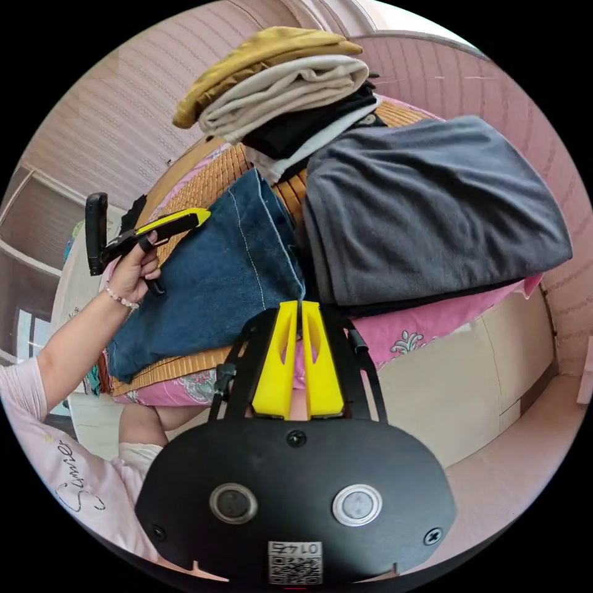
- nearer item, the spot at pixel <417, 180> vs the spot at pixel <359, 150>: The spot at pixel <417, 180>
- distance the spot at pixel <357, 150> to the spot at pixel <435, 306>: 21 cm
- the spot at pixel <348, 194> distance to camera: 15 cm
- measured distance the spot at pixel <359, 150> to the spot at pixel <207, 371>: 42 cm
- closer one (the spot at pixel <365, 220>, the spot at pixel <207, 371>): The spot at pixel <365, 220>
